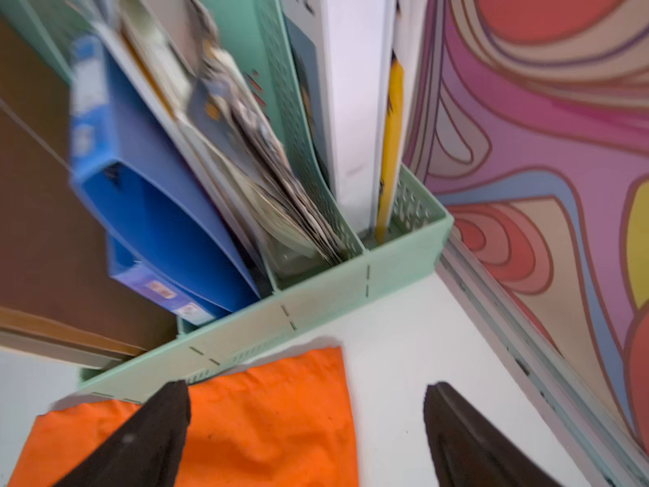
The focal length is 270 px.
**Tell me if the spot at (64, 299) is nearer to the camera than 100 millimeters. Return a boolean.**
False

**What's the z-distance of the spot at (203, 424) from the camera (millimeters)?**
255 millimeters.

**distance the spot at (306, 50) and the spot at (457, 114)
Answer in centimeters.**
18.1 centimeters.

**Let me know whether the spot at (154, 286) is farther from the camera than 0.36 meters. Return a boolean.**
False

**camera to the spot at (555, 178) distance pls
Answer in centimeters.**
22.0 centimeters.

